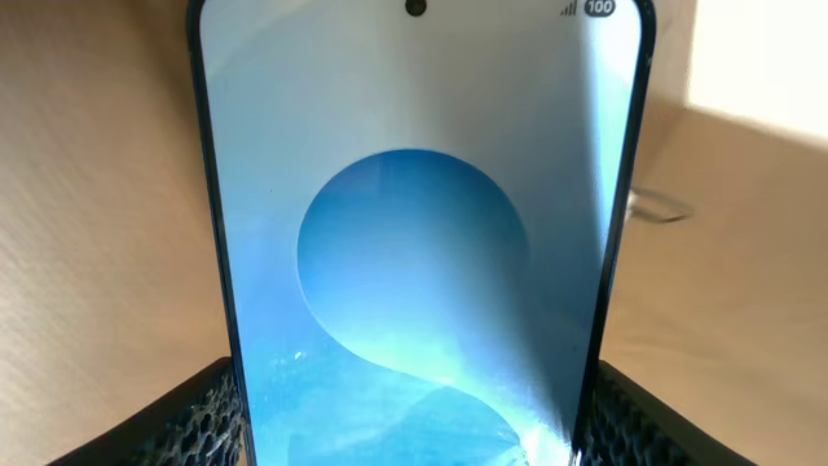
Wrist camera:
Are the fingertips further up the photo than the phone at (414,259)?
no
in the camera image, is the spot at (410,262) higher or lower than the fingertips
higher
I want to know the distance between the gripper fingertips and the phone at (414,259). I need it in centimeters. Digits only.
3.3
